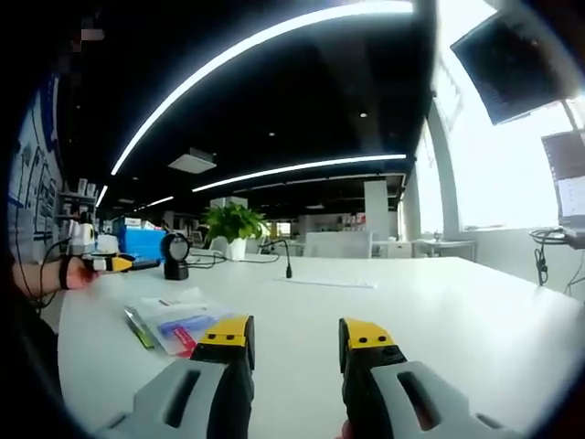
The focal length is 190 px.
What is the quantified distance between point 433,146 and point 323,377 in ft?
9.666

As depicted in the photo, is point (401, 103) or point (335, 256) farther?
point (401, 103)

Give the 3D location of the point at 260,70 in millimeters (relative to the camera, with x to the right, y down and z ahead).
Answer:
(-519, -1850, 1726)

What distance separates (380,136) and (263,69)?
2.340 meters

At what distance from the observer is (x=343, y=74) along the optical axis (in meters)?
1.795

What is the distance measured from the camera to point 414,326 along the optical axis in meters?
0.214

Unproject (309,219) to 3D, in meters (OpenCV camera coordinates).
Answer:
(0.138, -0.153, 5.277)

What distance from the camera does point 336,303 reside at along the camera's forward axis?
352 mm

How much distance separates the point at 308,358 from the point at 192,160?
427.9 cm

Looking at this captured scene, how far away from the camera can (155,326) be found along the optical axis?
15.8cm

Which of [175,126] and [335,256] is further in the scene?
[175,126]

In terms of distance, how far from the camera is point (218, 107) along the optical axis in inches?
90.00

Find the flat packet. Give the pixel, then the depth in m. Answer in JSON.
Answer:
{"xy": [180, 322], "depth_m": 0.185}

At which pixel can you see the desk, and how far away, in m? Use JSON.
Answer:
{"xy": [439, 311], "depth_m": 0.242}

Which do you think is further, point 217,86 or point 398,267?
point 217,86

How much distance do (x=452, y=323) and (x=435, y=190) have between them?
290.8cm

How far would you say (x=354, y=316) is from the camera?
279 mm

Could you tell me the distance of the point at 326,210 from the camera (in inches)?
206.02

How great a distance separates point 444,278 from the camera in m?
0.429
